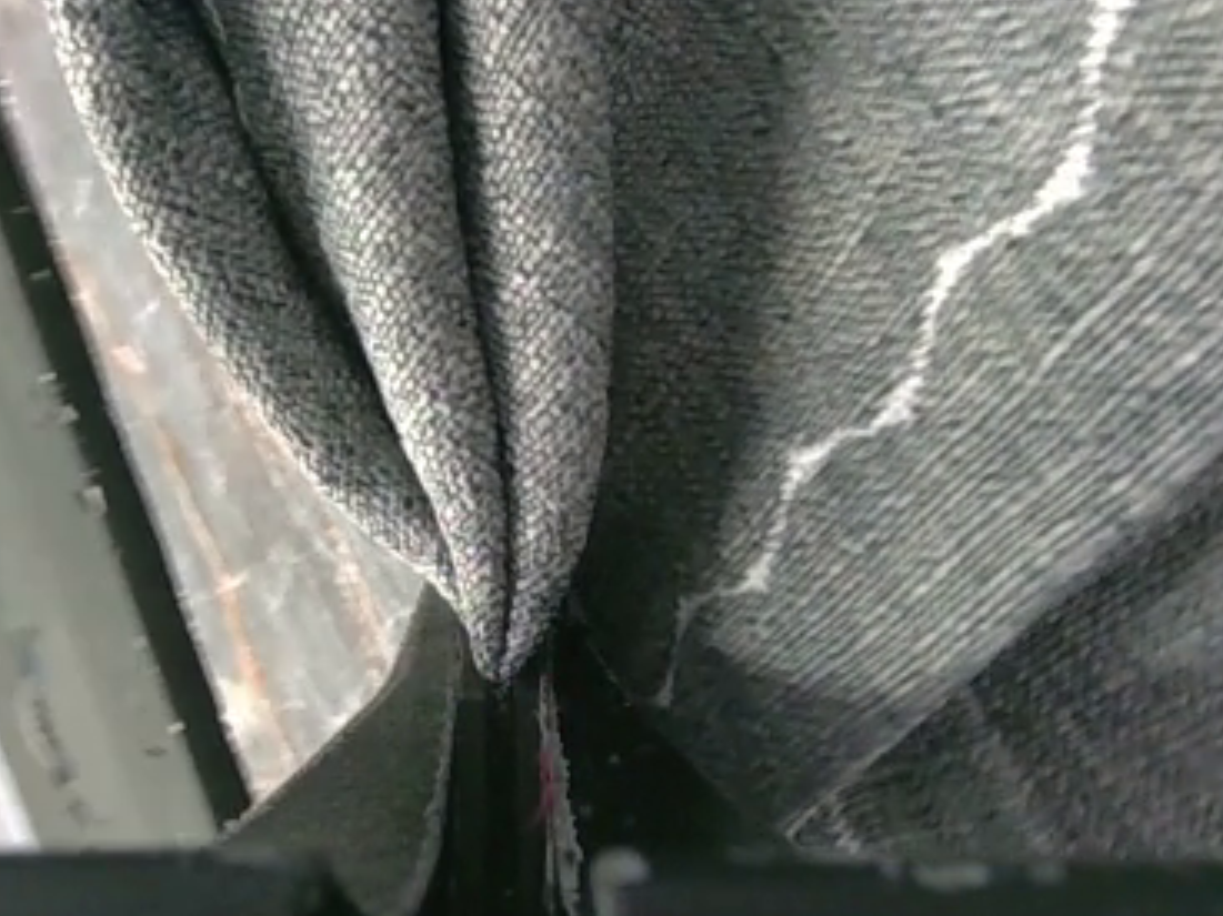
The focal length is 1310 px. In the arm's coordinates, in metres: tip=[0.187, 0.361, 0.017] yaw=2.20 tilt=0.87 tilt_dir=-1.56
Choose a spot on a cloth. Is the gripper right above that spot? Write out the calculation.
Cloth: at (834, 158)
Going straight down, the gripper lands at: (510, 618)
Offset right in the picture: about 0.039 m
Offset up in the picture: about 0.058 m
Picture right, in the arm's axes = (cos(yaw), sin(yaw)) = (cos(2.20), sin(2.20)) = (-0.589, 0.808)
Picture up, in the arm's axes = (-sin(yaw), cos(yaw)) = (-0.808, -0.589)
Move = offset right * picture right + offset up * picture up = 0.039 * (-0.589, 0.808) + 0.058 * (-0.808, -0.589) = (-0.070, -0.003) m
Goal = tip + move = (0.187, 0.361) + (-0.070, -0.003) = (0.117, 0.358) m
Distance to move = sqrt((-0.070)^2 + (-0.003)^2) = 0.070 m
Lined up (within 0.02 m)? 0.070 >= 0.02, so no
